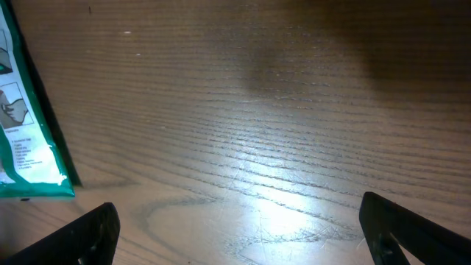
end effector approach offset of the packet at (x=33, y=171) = 13.0cm.
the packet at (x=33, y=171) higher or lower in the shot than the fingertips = Higher.
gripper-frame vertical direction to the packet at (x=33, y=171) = Down.
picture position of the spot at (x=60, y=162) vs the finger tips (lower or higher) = Higher.
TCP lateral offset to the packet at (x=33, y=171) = Left: 20.6cm.
